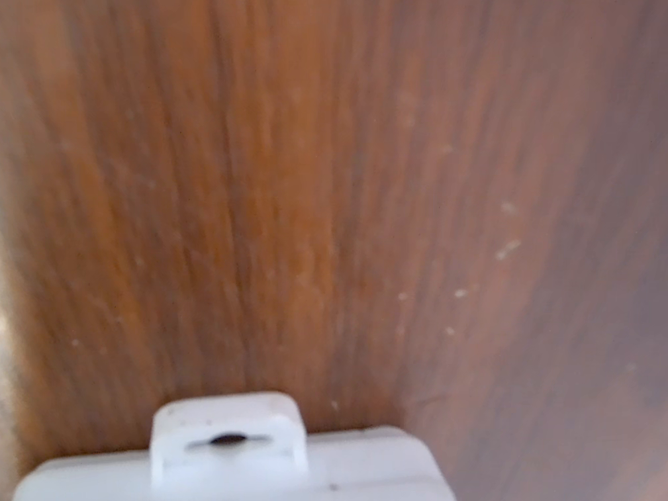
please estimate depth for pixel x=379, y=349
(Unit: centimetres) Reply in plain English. Pixel x=379, y=349 sits 8 cm from the camera.
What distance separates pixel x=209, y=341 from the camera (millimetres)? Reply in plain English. The camera sees pixel x=209, y=341 at a depth of 68 mm.
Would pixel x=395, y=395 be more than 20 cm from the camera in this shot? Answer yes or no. no
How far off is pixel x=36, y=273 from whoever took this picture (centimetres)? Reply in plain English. Pixel x=36, y=273 is at a depth of 5 cm.
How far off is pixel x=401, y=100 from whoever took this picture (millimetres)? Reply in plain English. Pixel x=401, y=100 is at a depth of 57 mm.
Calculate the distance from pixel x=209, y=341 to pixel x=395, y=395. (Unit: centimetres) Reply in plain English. The straight-line distance between pixel x=209, y=341 and pixel x=395, y=395 is 4 cm.
